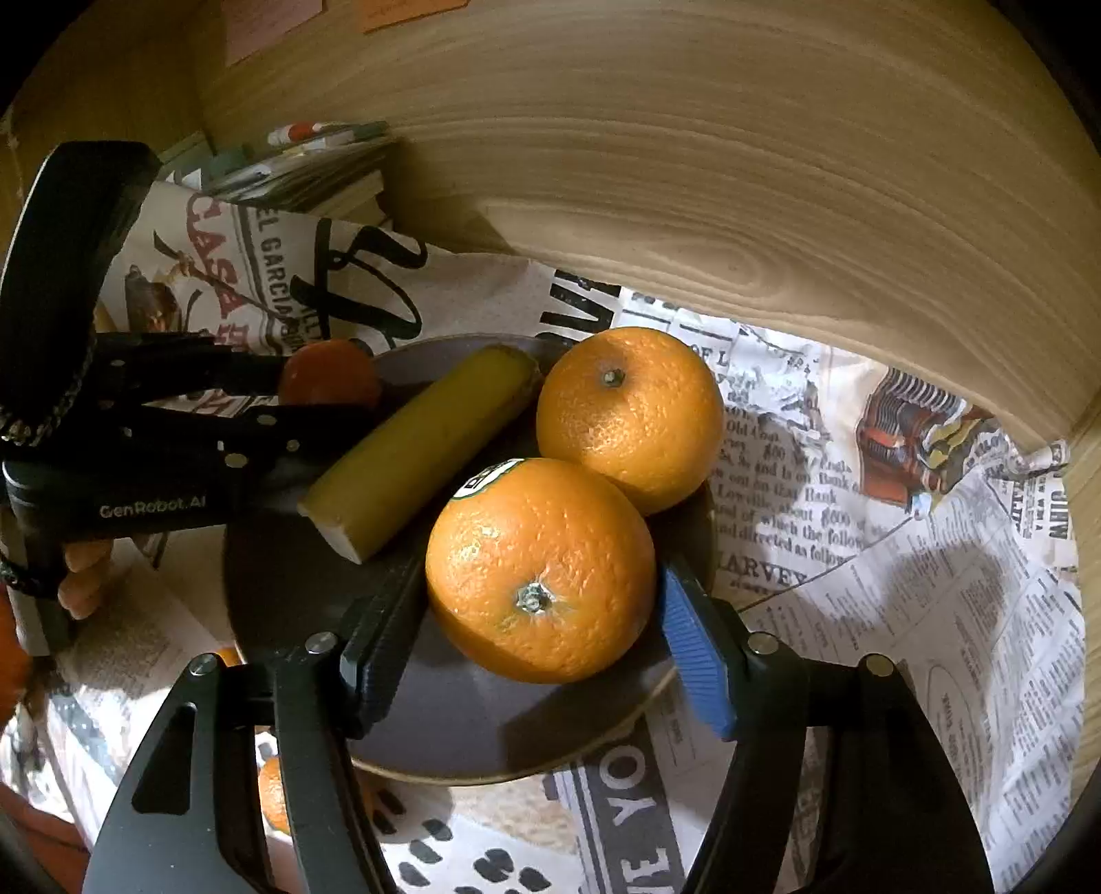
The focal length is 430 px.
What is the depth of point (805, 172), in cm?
13.9
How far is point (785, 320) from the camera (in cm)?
20.5
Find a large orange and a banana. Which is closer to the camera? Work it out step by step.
Large orange: pixel (541, 569), depth ~ 9.5 cm
Banana: pixel (391, 473), depth ~ 14.0 cm
Comparison: 9.5 < 14.0
Closer to the camera: large orange
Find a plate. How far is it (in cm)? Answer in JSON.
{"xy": [460, 724], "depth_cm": 11.0}
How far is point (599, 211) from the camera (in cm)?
21.1
